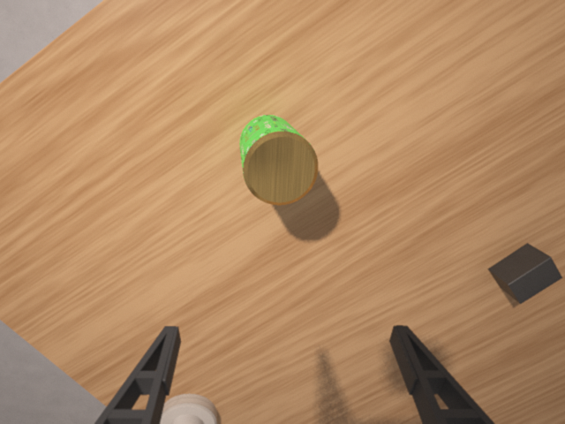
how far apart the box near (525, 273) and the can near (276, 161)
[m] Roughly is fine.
0.39
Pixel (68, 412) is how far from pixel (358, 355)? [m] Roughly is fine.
1.51
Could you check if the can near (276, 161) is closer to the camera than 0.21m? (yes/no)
No
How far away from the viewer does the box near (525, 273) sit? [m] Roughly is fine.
0.49
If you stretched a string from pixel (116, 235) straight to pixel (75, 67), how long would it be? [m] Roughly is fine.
0.20
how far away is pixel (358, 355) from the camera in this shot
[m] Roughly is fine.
0.56
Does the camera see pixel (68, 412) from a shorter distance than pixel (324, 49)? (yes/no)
No
